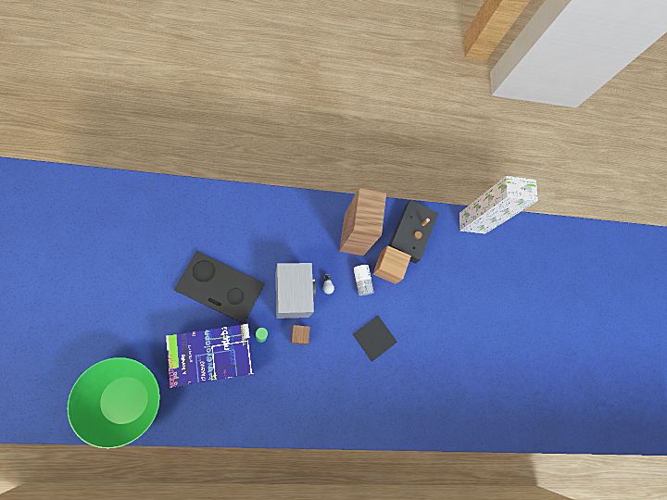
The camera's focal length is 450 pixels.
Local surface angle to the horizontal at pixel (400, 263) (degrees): 0 deg
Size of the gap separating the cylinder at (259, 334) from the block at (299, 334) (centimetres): 5.0 centimeters
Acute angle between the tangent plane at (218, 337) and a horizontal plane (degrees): 0 deg
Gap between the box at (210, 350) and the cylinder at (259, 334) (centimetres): 1.2 centimeters
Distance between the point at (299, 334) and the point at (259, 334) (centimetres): 8.9 centimeters
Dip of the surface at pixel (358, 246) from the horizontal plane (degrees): 90 deg
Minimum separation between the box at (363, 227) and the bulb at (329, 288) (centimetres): 6.1 centimeters
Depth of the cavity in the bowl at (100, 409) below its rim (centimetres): 6.4 centimeters
